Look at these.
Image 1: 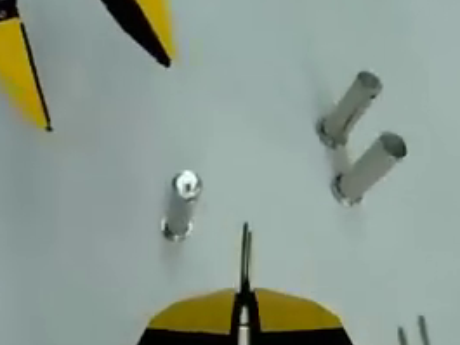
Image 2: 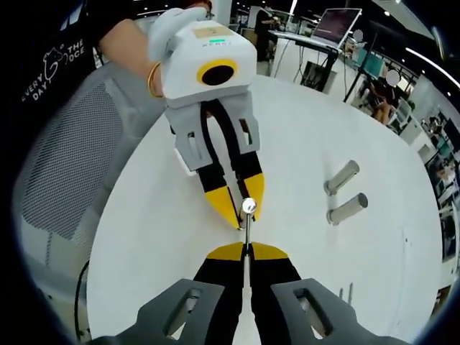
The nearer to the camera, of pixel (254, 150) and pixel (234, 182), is pixel (254, 150).
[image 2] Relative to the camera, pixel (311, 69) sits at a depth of 166.1 cm.
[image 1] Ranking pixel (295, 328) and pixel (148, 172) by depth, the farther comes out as pixel (148, 172).
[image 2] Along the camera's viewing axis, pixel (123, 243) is 13.9 cm out.
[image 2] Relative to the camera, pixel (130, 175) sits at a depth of 19.1 cm.
